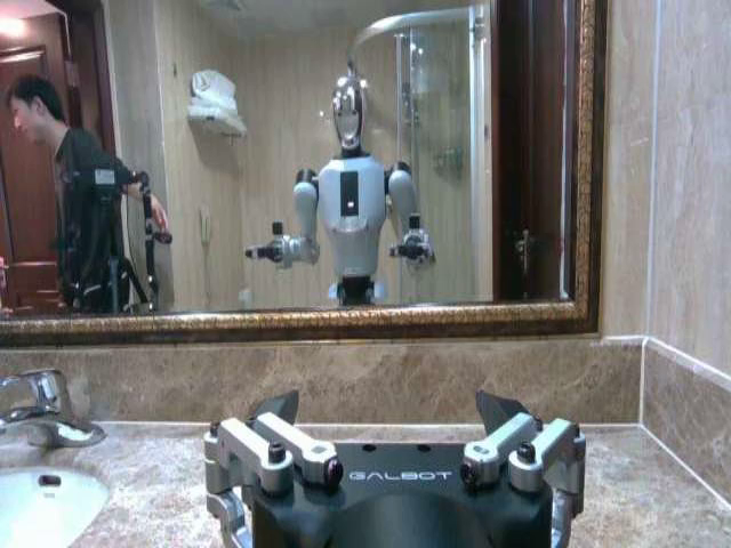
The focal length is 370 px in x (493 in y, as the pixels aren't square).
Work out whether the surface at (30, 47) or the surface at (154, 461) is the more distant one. The surface at (30, 47)
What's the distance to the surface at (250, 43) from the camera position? Around 3.1 metres
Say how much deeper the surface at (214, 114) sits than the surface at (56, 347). Around 1.7 metres
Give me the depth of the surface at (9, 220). Around 2.2 metres
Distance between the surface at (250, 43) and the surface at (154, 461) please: Around 3.0 metres
